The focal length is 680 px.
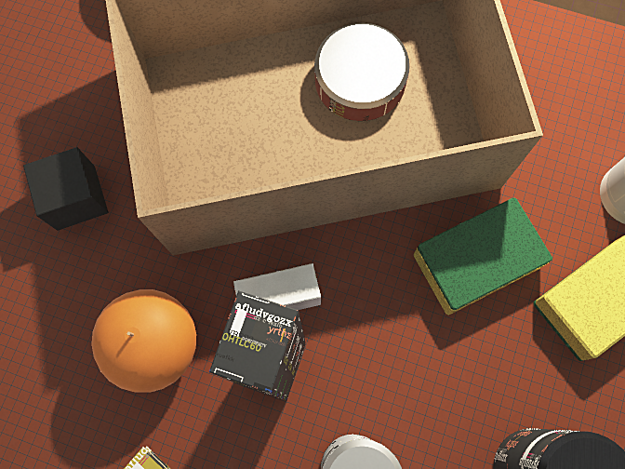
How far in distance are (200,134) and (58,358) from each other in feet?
0.77

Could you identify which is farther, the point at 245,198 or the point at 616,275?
the point at 616,275

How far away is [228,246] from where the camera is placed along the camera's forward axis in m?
0.61

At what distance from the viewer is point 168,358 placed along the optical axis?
519mm

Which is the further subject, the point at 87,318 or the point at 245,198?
the point at 87,318

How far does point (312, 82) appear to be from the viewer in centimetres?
64.3

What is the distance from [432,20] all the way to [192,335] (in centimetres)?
37.4

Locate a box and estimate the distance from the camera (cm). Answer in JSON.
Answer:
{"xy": [260, 345], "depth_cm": 39.3}

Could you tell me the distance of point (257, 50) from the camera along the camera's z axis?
65.3 cm

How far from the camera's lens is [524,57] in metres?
0.65

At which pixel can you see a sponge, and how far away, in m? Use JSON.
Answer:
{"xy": [482, 255], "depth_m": 0.568}

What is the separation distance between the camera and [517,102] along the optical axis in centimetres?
52.6

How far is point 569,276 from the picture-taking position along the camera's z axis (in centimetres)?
56.5

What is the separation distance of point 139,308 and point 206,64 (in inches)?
10.04

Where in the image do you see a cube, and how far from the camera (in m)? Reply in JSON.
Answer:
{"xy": [65, 189], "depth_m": 0.571}

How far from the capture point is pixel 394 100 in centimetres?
61.2

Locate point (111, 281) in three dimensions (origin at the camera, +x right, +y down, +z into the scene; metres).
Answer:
(-0.177, 0.041, 0.600)

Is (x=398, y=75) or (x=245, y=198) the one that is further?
(x=398, y=75)

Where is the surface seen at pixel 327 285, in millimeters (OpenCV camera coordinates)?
(13, 44, 597)
